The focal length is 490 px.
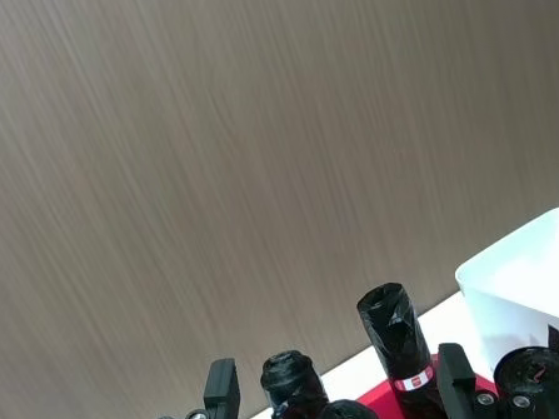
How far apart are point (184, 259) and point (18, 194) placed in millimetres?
167

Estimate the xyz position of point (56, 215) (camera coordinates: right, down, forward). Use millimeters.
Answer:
(-211, 6, 485)

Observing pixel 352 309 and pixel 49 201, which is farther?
pixel 352 309

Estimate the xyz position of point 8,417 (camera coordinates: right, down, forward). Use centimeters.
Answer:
(-25.8, 19.8, 48.8)

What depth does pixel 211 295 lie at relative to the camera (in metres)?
0.548

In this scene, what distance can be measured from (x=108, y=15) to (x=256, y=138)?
186 mm

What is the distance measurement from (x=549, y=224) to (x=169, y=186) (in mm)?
425

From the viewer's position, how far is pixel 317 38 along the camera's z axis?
55.1cm

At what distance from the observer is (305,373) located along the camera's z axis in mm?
367

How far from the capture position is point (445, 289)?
0.666 m

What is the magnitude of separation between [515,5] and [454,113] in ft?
0.569

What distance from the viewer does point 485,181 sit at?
665mm

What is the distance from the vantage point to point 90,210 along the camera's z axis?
0.495 metres

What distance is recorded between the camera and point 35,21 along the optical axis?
0.460 meters

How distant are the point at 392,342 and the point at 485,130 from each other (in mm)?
389

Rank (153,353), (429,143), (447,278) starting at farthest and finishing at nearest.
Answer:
(447,278) → (429,143) → (153,353)

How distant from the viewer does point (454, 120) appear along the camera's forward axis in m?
0.632

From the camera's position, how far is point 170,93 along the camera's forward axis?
19.98 inches

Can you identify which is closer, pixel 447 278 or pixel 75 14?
pixel 75 14

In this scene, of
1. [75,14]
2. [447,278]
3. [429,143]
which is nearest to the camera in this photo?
[75,14]

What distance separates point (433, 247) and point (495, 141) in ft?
0.565

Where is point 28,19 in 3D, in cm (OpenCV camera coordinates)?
(-22.5, -17.1, 45.8)
